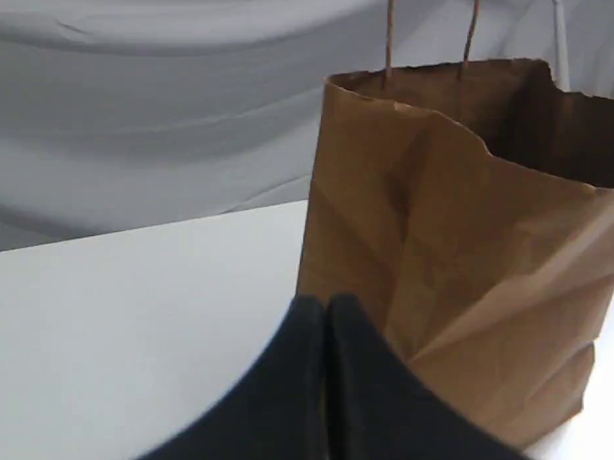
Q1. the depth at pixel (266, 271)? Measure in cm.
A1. 65.9 centimetres.

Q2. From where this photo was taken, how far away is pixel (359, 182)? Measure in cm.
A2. 36.8 centimetres.

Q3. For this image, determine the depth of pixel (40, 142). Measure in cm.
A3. 111.4 centimetres.

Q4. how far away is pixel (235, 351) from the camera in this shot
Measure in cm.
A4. 54.9 centimetres.

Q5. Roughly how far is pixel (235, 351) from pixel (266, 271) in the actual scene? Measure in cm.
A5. 12.9 centimetres.

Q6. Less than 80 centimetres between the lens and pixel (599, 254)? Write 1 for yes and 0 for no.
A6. 1

